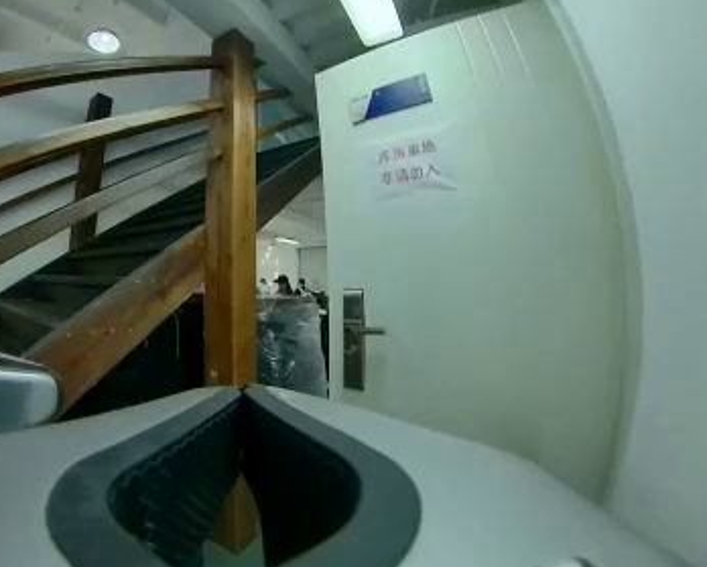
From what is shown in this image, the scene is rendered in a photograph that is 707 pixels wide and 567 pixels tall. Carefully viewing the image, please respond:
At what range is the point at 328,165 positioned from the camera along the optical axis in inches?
42.94

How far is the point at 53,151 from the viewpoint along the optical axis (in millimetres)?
462

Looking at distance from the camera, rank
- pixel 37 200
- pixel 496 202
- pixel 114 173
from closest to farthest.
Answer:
1. pixel 496 202
2. pixel 37 200
3. pixel 114 173

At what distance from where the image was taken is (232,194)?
105.0 cm

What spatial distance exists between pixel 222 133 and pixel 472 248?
101.0 centimetres

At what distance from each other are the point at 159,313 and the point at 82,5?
2428 mm

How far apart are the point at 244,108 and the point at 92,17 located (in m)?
1.778

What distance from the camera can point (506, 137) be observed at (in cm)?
86.0

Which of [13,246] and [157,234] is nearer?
[13,246]

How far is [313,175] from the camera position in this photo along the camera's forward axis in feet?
7.144

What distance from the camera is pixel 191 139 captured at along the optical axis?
2.533 meters

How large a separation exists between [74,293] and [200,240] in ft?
1.991

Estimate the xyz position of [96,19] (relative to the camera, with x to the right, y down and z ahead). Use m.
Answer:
(-1.714, -1.951, 1.198)

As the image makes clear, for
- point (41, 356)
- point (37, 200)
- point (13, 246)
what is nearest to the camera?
point (13, 246)

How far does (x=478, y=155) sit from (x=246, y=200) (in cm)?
82.9

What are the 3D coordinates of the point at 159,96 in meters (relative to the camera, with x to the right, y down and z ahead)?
(-1.623, -1.674, 2.024)

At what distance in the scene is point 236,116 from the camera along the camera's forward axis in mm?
1069

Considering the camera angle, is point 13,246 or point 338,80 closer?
point 13,246

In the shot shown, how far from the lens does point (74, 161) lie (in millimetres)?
1442

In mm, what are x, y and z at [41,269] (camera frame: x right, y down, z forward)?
(-1904, -30, 1266)

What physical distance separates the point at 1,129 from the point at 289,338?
2.467 meters

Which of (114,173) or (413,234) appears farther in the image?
(114,173)

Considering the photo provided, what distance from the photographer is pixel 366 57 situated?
1.020 meters
